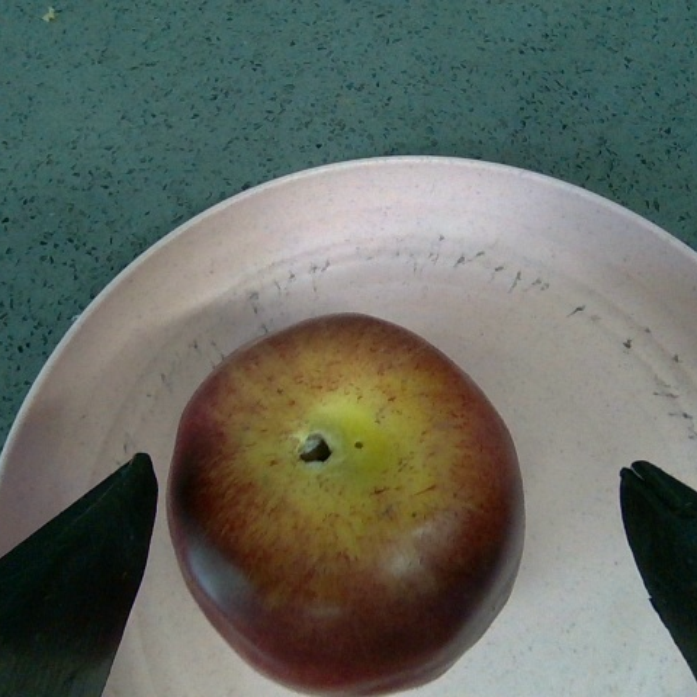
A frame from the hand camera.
Distance the end effector must still advance to draw even with the plate seen at (614, 349), in inches? Number only.
3.1
The gripper tips — how far from the apple seen at (347, 485), in inches? Number only.
0.3
Left or right of the claw is the plate seen at (614, 349)?
right
